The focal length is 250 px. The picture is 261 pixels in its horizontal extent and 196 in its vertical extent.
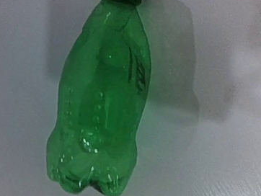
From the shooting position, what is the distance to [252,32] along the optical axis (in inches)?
6.80

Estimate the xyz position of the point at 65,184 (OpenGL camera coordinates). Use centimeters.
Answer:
(-4.1, -5.6, -14.7)

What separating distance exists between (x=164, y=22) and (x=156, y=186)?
0.132m

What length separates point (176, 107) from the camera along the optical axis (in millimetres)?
189

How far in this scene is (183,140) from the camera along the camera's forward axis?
0.616 ft

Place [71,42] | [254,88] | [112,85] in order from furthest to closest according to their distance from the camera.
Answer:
1. [71,42]
2. [254,88]
3. [112,85]

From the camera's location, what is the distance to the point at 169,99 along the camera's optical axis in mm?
190

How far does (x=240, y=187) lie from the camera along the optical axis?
176mm

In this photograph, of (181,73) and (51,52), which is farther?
(51,52)

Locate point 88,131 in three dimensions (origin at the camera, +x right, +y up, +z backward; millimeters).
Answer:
(-25, -20, -145)

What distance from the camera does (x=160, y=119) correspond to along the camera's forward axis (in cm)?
19.2

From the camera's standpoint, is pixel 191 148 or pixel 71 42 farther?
pixel 71 42

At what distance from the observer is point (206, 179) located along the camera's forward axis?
18.3cm

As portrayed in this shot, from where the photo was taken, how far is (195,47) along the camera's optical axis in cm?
18.4

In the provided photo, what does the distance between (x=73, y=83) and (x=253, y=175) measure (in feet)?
0.504

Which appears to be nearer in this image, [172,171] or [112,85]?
[112,85]

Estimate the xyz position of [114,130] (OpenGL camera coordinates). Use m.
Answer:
(-0.009, -0.019, -0.148)

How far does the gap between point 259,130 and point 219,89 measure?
0.046 m

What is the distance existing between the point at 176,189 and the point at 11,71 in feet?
0.630

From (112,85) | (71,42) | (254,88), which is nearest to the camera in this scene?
(112,85)

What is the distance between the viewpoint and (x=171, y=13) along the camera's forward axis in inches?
7.41

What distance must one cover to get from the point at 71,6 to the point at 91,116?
119 mm

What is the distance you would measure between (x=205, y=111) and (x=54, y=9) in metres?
0.161
